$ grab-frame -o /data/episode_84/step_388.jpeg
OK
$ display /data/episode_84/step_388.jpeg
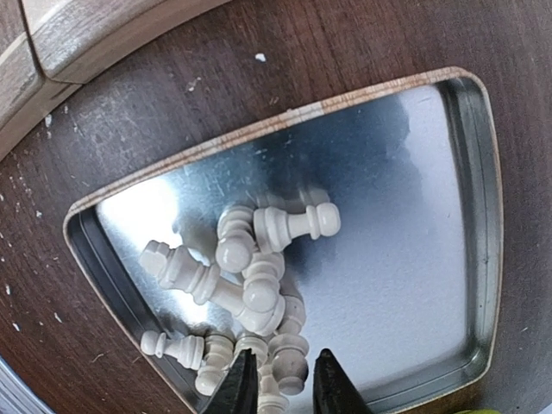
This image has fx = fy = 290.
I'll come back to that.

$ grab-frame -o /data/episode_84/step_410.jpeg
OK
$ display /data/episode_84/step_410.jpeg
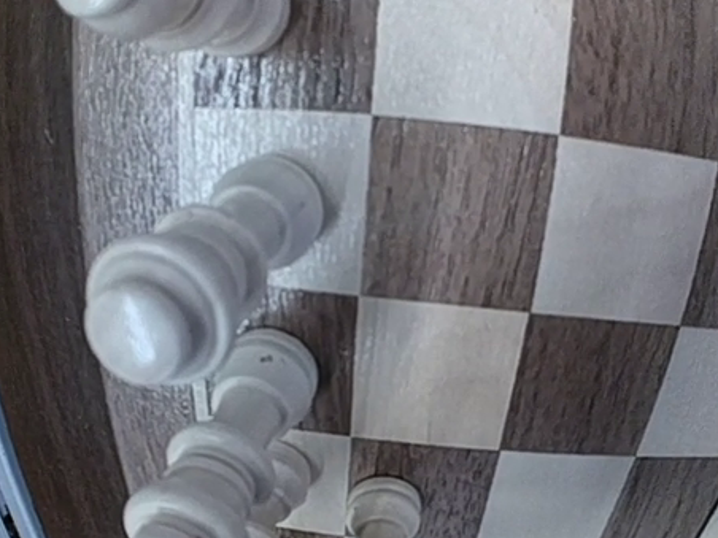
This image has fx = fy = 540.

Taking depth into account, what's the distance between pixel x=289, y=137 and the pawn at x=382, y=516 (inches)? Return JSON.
{"value_in": 3}
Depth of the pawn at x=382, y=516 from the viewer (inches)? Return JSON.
{"value_in": 4}
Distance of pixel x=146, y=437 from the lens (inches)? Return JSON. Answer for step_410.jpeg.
{"value_in": 4}
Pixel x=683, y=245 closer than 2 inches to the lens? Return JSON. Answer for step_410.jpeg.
{"value": false}
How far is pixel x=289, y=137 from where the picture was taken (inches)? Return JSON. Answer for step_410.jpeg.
{"value_in": 3}
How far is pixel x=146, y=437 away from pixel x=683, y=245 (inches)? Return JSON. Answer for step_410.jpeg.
{"value_in": 5}
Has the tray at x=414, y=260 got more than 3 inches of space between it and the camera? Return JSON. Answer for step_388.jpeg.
{"value": true}
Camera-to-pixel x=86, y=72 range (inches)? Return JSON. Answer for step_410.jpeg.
{"value_in": 3}
